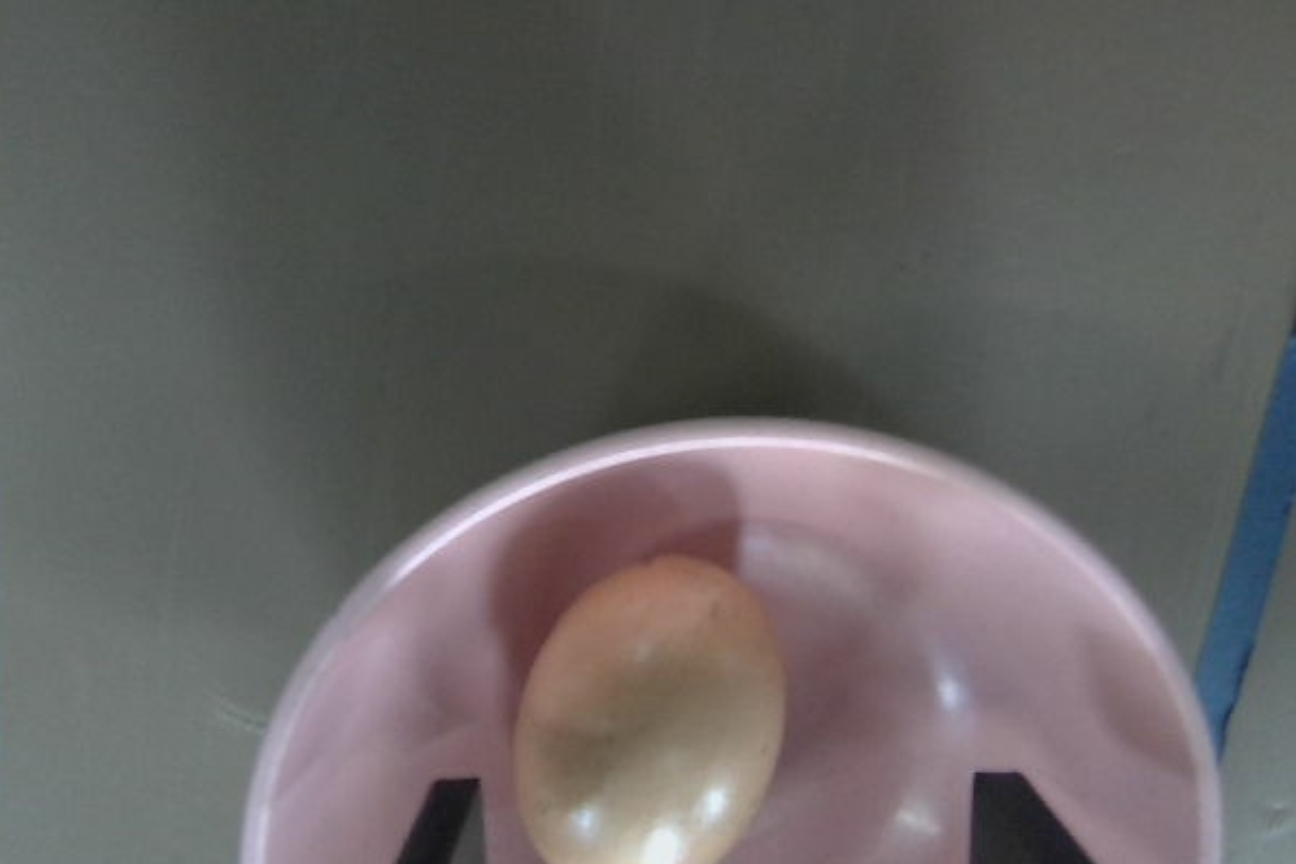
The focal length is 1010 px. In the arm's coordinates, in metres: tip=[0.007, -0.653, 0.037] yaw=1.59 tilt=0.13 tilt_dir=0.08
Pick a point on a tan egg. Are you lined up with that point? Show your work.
Tan egg: pixel (650, 723)
Where the gripper would land: (722, 817)
Error right in the picture ≈ -0.011 m
Error up in the picture ≈ 0.018 m
Picture right, in the arm's axes = (cos(yaw), sin(yaw)) = (cos(1.59), sin(1.59)) = (-0.019, 1.000)
Picture up, in the arm's axes = (-sin(yaw), cos(yaw)) = (-1.000, -0.019)
Move = error right × picture right + error up × picture up = -0.011 × (-0.019, 1.000) + 0.018 × (-1.000, -0.019) = (-0.018, -0.011) m
New position = tip + move = (0.007, -0.653) + (-0.018, -0.011) = (-0.011, -0.664) m
Length of the move = √((-0.018)² + (-0.011)²) = 0.021 m
Lined up (within 0.02 m)? 0.021 ≥ 0.02, so no
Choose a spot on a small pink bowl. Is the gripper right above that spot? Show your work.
Small pink bowl: pixel (989, 630)
Where the gripper would land: (722, 817)
Error right in the picture ≈ 0.044 m
Error up in the picture ≈ 0.028 m
Picture right, in the arm's axes = (cos(yaw), sin(yaw)) = (cos(1.59), sin(1.59)) = (-0.019, 1.000)
Picture up, in the arm's axes = (-sin(yaw), cos(yaw)) = (-1.000, -0.019)
Move = error right × picture right + error up × picture up = 0.044 × (-0.019, 1.000) + 0.028 × (-1.000, -0.019) = (-0.029, 0.043) m
New position = tip + move = (0.007, -0.653) + (-0.029, 0.043) = (-0.022, -0.610) m
Length of the move = √((-0.029)² + 0.043²) = 0.052 m
Lined up (within 0.02 m)? 0.052 ≥ 0.02, so no
